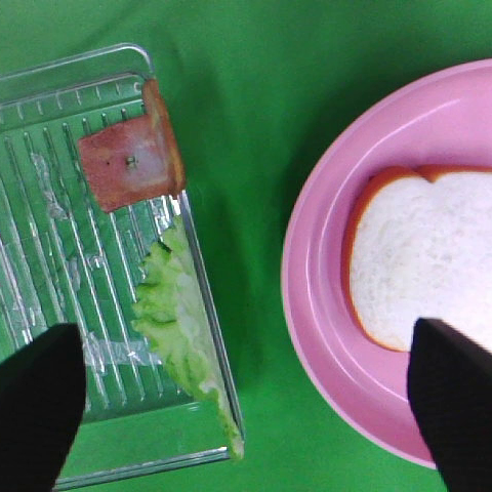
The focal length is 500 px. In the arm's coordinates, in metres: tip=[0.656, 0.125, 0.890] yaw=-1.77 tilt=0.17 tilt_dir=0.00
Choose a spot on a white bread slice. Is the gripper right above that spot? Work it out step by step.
White bread slice: at (470, 248)
Where the gripper would land: (249, 224)
Error right in the image ≈ 0.109 m
Error up in the image ≈ -0.004 m
Image right, in the arm's axes = (cos(yaw), sin(yaw)) = (cos(-1.77), sin(-1.77)) = (-0.198, -0.980)
Image up, in the arm's axes = (-sin(yaw), cos(yaw)) = (0.980, -0.198)
Move = error right · image right + error up · image up = 0.109 · (-0.198, -0.980) + (-0.004) · (0.980, -0.198) = (-0.026, -0.106) m
Target = tip + move = (0.656, 0.125) + (-0.026, -0.106) = (0.630, 0.019) m
Length of the move = √((-0.026)² + (-0.106)²) = 0.109 m
Lined up (within 0.02 m)? 0.109 ≥ 0.02, so no
